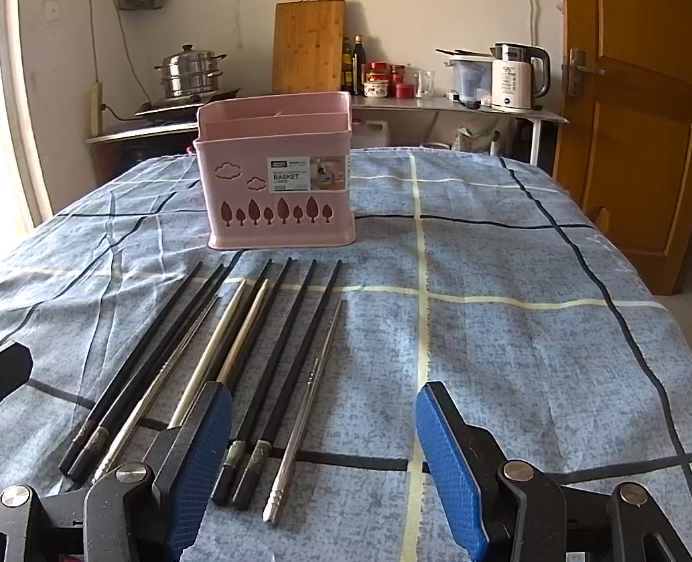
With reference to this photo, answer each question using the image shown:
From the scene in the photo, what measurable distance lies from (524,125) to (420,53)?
535mm

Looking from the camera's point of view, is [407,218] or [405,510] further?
[407,218]

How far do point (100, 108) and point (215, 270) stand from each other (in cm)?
157.1

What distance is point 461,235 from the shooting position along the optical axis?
405 millimetres

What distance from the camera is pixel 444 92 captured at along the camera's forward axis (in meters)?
1.604

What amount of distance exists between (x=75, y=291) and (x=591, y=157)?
5.347ft

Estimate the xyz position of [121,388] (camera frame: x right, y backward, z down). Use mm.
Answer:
(-143, -230, 68)

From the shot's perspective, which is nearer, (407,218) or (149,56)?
(407,218)

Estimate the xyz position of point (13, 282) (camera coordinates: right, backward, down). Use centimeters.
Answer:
(-36.7, -34.9, 0.0)

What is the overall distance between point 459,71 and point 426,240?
1.300 metres

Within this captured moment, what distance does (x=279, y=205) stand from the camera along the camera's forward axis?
1.252ft

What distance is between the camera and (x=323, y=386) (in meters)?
0.236

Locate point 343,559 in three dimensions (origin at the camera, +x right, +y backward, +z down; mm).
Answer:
(1, -143, 116)

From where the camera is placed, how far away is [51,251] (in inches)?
16.25

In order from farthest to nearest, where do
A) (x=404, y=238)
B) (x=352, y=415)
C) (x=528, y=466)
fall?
(x=404, y=238) → (x=352, y=415) → (x=528, y=466)

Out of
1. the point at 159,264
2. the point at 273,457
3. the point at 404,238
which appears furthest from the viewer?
the point at 404,238

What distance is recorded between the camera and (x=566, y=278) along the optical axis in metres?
0.331

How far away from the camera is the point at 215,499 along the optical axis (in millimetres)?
167

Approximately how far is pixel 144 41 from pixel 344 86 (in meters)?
1.040

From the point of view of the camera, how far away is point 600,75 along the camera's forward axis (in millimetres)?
1157

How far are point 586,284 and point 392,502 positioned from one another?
0.259 meters

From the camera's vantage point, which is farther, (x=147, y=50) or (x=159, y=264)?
(x=147, y=50)

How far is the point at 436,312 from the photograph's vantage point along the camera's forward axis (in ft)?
0.970
